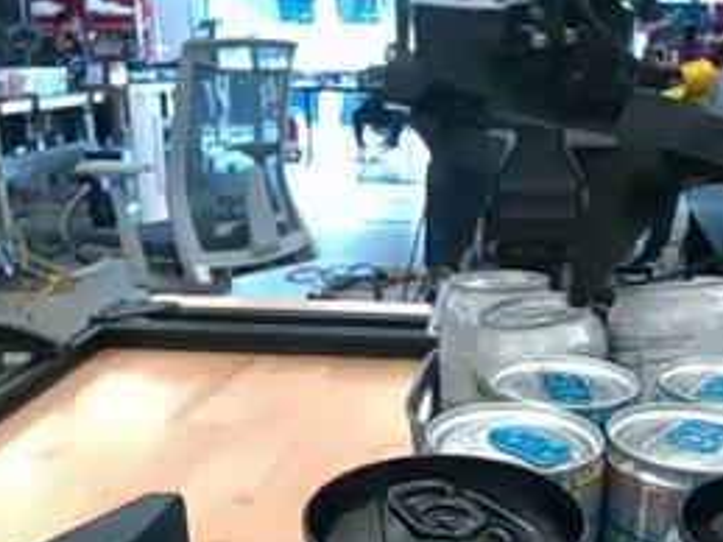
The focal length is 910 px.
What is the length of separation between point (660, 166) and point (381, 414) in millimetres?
384

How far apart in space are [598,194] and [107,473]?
1.313 ft

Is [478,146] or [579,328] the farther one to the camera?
[478,146]

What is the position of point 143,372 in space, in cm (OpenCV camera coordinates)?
(-19.5, 9.4, 83.3)

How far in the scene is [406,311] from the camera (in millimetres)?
947

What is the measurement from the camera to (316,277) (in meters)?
3.29

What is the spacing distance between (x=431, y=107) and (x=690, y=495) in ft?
0.95

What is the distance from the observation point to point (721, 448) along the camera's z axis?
25.3 centimetres

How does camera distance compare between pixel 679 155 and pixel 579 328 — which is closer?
pixel 579 328

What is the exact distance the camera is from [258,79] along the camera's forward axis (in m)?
3.02

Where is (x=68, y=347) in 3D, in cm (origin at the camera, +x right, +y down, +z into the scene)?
(-26.3, 7.2, 84.1)

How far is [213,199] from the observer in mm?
2897

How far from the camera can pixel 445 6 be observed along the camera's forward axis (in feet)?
1.30

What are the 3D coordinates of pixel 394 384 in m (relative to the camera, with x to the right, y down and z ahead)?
(0.031, 0.101, 0.795)

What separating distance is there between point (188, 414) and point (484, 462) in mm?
562

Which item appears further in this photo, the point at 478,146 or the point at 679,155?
the point at 478,146

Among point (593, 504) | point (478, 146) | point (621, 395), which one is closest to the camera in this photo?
point (593, 504)

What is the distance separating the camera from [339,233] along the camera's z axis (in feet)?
13.33

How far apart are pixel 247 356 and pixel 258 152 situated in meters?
2.20

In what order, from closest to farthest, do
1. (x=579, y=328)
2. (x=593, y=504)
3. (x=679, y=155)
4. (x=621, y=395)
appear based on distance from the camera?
(x=593, y=504) < (x=621, y=395) < (x=579, y=328) < (x=679, y=155)

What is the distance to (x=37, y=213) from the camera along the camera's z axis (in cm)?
484.7

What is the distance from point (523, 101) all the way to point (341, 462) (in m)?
0.32

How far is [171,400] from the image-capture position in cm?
76.0
